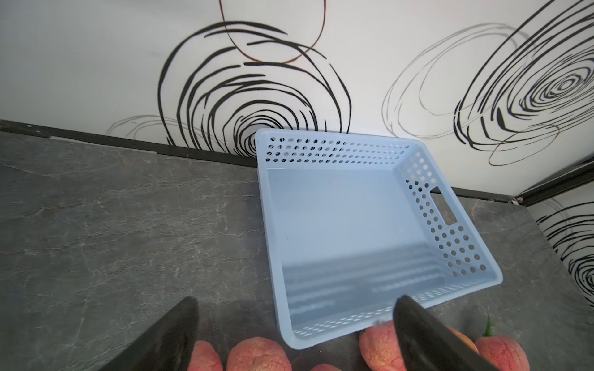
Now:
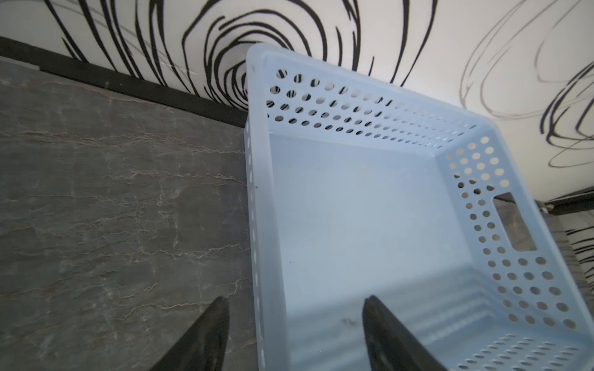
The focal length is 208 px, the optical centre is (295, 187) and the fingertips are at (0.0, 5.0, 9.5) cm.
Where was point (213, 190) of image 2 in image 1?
[243, 202]
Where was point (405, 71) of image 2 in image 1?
[346, 123]
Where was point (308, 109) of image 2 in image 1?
[291, 153]
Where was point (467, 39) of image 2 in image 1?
[374, 103]
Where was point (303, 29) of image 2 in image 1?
[283, 114]
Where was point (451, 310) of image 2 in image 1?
[406, 270]
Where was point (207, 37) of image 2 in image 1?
[234, 125]
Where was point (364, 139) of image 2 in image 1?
[335, 165]
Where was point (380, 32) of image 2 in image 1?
[324, 108]
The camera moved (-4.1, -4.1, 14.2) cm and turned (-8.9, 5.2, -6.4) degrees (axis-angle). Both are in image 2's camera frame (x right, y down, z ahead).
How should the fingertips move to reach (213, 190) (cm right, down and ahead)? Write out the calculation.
Match in image 1: (243, 202)
Lens distortion: small
Corrected for the turn = (243, 202) rotated by (8.9, -5.2, 6.4) degrees = (223, 162)
Disparity in y = 162 − 190 = -28 px
Pixels from centre = 162 − 187 = -25 px
Depth = (focal length × move down − pixels from centre × move ahead) ÷ disparity = (208 × (-4.1) − (-25) × 14.2) ÷ (-28) = (-852.8 − (-355)) ÷ (-28) = -497.8 ÷ (-28) = 17.8 cm
Right of the camera = (x − centre x) × depth ÷ focal length = (213 − 295) × 17.8 ÷ 208 = -7.0 cm
Down from the camera = (y − centre y) × depth ÷ focal length = (190 − 187) × 17.8 ÷ 208 = 0.3 cm
Offset = (right, down, depth) − fingertips = (-7.0, 0.3, 17.8) − (0.0, 5.0, 9.5) = (-7.0, -4.7, 8.3) cm
Between the fingers? no
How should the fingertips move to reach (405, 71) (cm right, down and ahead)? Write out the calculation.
Match in image 1: (346, 123)
Lens distortion: small
Corrected for the turn = (346, 123) rotated by (8.9, -5.2, 6.4) degrees = (338, 93)
Disparity in x = 338 − 405 = -67 px
Pixels from centre = 338 − 295 = 43 px
Depth = (focal length × move right − pixels from centre × move ahead) ÷ disparity = (208 × (-4.1) − 43 × 14.2) ÷ (-67) = (-852.8 − 610.6) ÷ (-67) = -1463.4 ÷ (-67) = 21.8 cm
Right of the camera ≈ 11.6 cm
Down from the camera ≈ -11.4 cm
Offset = (right, down, depth) − fingertips = (11.6, -11.4, 21.8) − (0.0, 5.0, 9.5) = (11.6, -16.4, 12.3) cm
Between the fingers? no
